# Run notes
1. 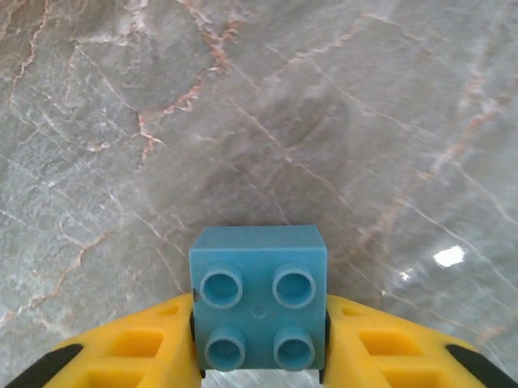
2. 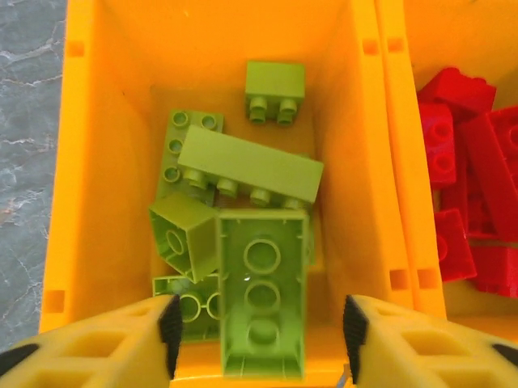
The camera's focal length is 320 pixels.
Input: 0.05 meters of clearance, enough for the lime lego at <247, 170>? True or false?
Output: True.
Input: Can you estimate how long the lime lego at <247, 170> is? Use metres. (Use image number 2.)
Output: 0.06 meters.
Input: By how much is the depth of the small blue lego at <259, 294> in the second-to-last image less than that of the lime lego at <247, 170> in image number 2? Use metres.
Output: 0.07 meters.
